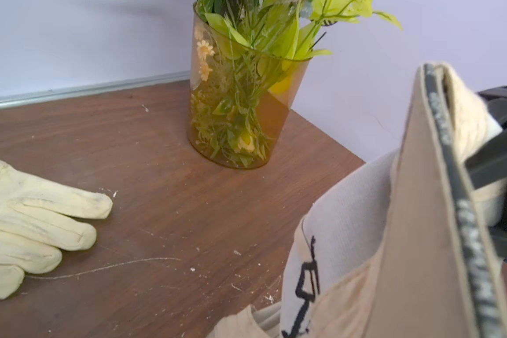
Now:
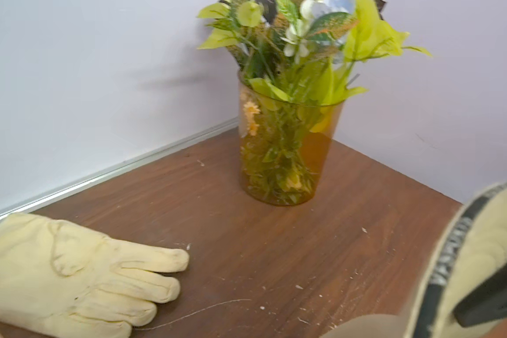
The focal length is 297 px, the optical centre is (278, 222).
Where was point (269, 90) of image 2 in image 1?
[227, 31]
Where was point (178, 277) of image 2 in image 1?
[95, 225]
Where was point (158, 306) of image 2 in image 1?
[64, 253]
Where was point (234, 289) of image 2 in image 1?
[163, 246]
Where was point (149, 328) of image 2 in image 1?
[50, 277]
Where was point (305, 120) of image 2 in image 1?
[265, 77]
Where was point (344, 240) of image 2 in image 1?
[292, 212]
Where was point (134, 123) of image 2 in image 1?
[64, 44]
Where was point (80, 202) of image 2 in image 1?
out of view
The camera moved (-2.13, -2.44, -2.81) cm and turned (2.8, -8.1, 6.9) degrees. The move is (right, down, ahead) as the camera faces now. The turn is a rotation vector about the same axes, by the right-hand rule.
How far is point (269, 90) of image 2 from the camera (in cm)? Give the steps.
Match in image 1: (227, 31)
Lens distortion: small, but non-square pixels can throw off triangulation
Depth by eye ~ 40.2 cm
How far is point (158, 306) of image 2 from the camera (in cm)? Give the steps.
Match in image 1: (64, 253)
Lens distortion: small, but non-square pixels can throw off triangulation
Depth by eye ~ 34.0 cm
